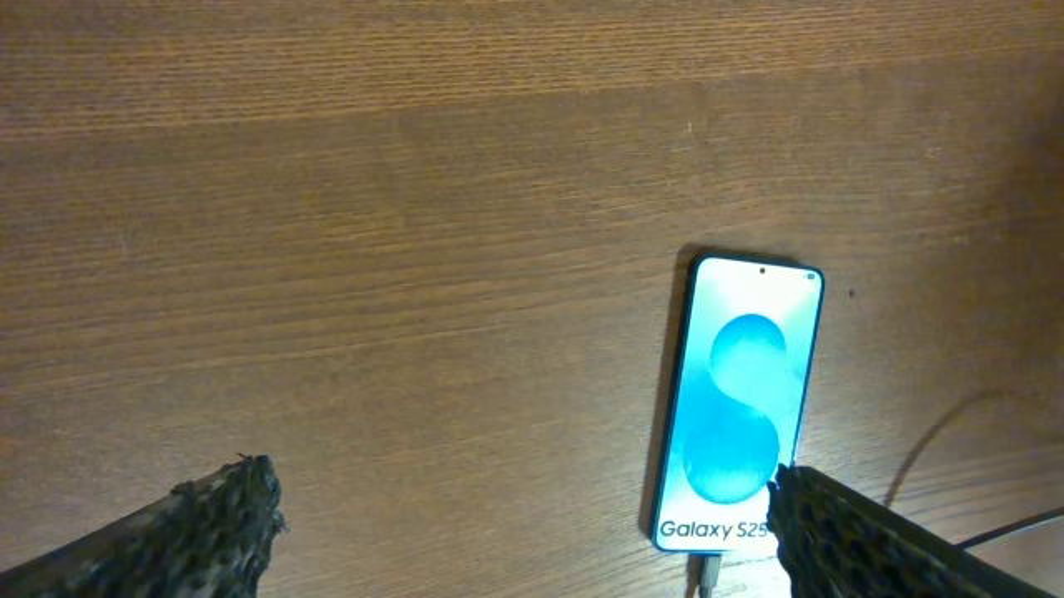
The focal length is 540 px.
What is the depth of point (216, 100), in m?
0.226
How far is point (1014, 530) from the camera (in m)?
0.346
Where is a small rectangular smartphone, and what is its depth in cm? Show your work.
Pixel: (752, 313)
Endpoints: (712, 551), (760, 261)
Size in the image = sqrt((760 - 712)^2 + (551 - 261)^2) = 294 px
Real size: about 15.7 cm
Distance = focal length * real size / size in the image = 540 * 15.7 / 294 = 28.8 cm
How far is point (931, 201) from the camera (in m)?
0.307
